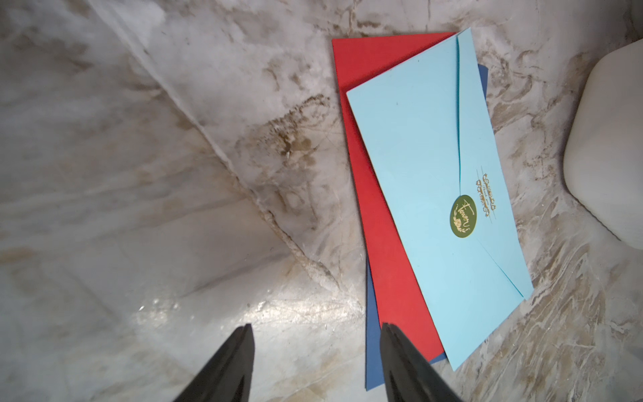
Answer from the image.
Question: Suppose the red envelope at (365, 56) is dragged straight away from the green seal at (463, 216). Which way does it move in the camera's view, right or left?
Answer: left

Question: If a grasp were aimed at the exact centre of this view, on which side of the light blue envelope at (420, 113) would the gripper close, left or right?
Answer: left

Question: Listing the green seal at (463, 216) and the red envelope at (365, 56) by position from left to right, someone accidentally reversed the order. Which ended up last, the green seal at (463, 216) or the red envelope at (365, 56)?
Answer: the red envelope

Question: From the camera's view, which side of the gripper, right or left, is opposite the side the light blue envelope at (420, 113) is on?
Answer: left

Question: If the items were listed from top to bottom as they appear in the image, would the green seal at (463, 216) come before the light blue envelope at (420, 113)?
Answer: no

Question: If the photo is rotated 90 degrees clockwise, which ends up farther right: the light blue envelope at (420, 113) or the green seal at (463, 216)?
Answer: the light blue envelope

